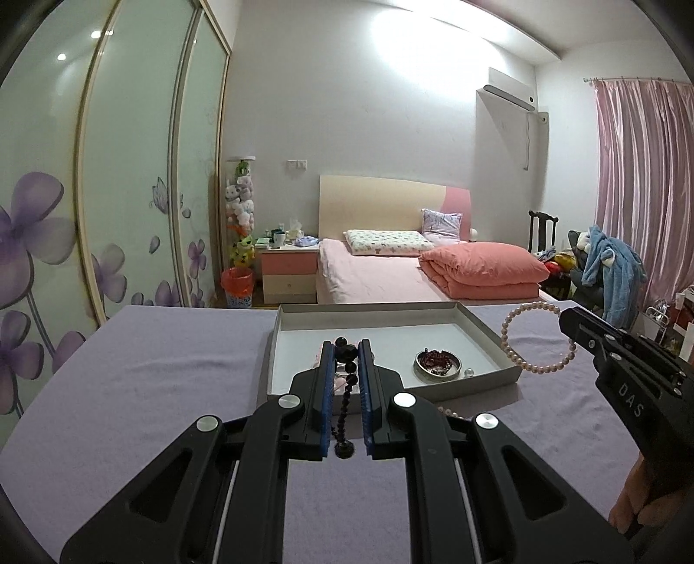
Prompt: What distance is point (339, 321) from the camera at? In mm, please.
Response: About 434 mm.

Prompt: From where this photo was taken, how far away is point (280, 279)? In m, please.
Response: About 2.034 m.

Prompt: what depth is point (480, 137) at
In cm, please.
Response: About 219.3 cm.

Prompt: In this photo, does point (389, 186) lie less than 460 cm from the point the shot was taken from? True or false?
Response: True.

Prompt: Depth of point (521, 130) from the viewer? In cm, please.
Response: About 221.1 cm.

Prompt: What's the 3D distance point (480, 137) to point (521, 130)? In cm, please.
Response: About 69.9 cm.

